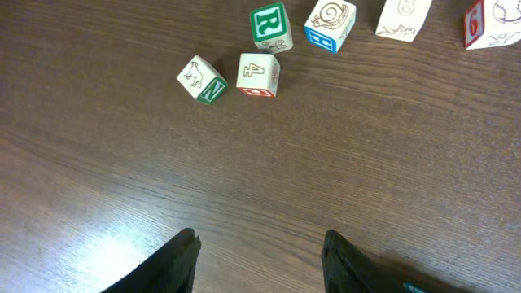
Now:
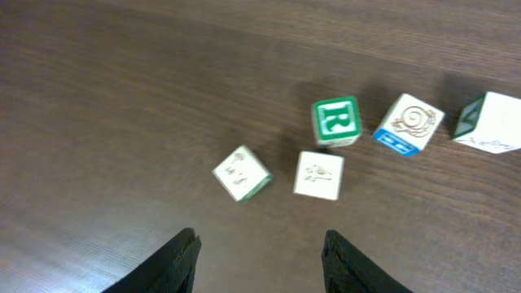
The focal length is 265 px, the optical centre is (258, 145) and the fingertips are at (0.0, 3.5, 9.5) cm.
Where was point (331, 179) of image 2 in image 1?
[263, 72]
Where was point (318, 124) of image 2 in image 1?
[254, 30]
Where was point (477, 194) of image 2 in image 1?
[393, 79]
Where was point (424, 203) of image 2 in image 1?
[349, 92]
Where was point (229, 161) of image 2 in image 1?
[187, 68]
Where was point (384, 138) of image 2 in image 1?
[313, 38]
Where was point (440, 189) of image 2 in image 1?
[362, 78]
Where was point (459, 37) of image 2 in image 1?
out of view
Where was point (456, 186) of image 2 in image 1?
[376, 75]
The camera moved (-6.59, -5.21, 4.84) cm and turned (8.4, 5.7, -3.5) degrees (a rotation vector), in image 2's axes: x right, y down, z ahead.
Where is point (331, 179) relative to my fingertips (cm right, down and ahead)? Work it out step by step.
Match in image 1: (263, 72)
Lens distortion: small
With the camera's turn undone = (263, 72) rotated by (-8.4, -5.7, 3.5) degrees = (240, 112)
Shift in x = 240 − 331 = -91 px
Pixels from centre = 240 − 258 = -18 px
Depth = (focal length × move right − pixels from centre × move ahead) / shift = (265 × (-6.59) − (-18) × 4.84) / (-91) = (-1746.35 − (-87.12)) / (-91) = -1659.23 / (-91) = 18.2 cm
Right of the camera = (x − centre x) × depth / focal length = (331 − 258) × 18.2 / 265 = 5.0 cm
Down from the camera = (y − centre y) × depth / focal length = (179 − 145) × 18.2 / 265 = 2.3 cm
From the fingertips = (right, down, depth) − fingertips = (5.0, 2.3, 18.2) − (0.0, 3.5, 9.5) = (5.0, -1.2, 8.7) cm
Would closing now pinch that exact spot? no
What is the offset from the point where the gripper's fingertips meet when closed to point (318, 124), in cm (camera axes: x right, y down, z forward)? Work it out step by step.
Match in image 1: (254, 30)
Lens distortion: small
With the camera's turn undone = (254, 30) rotated by (-8.4, -5.7, 3.5) degrees = (234, 72)
Shift in x = 234 − 318 = -84 px
Pixels from centre = 234 − 258 = -24 px
Depth = (focal length × move right − pixels from centre × move ahead) / shift = (265 × (-6.59) − (-24) × 4.84) / (-84) = (-1746.35 − (-116.16)) / (-84) = -1630.19 / (-84) = 19.4 cm
Right of the camera = (x − centre x) × depth / focal length = (318 − 258) × 19.4 / 265 = 4.4 cm
Down from the camera = (y − centre y) × depth / focal length = (124 − 145) × 19.4 / 265 = -1.5 cm
From the fingertips = (right, down, depth) − fingertips = (4.4, -1.5, 19.4) − (0.0, 3.5, 9.5) = (4.4, -5.0, 9.9) cm
Would closing now pinch that exact spot? no
